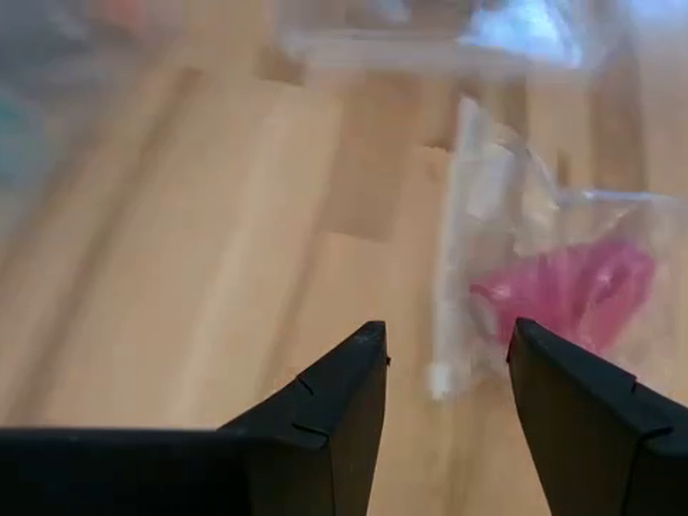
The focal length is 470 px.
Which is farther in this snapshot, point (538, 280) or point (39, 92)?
point (39, 92)

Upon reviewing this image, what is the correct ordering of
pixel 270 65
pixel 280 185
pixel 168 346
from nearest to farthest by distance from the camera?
pixel 168 346 → pixel 280 185 → pixel 270 65

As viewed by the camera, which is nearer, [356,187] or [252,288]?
[252,288]

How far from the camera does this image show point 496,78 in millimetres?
356

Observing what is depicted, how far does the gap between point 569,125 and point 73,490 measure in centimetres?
37.9

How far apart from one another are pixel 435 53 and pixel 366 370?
0.345 metres

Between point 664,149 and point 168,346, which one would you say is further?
point 664,149

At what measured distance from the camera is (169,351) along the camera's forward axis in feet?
0.858

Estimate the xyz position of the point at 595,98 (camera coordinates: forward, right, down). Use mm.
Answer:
(354, 202, -129)

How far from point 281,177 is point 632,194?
251 millimetres

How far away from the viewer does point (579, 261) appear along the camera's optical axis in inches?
11.54

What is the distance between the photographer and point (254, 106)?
1.093 feet

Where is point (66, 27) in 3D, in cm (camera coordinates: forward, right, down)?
(35.4, -19.8, -16.5)

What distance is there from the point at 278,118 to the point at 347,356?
27.6 centimetres

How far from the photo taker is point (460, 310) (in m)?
0.277

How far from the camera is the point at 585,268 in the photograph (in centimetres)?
29.1

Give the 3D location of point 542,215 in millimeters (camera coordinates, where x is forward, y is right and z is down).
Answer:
(307, 137, -29)

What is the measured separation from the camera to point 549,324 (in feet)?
0.901

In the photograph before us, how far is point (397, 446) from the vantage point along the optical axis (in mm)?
244

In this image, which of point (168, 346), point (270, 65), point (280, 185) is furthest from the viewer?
point (270, 65)

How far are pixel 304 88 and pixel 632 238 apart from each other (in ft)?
0.842

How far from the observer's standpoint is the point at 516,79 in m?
0.357

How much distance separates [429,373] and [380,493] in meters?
0.068
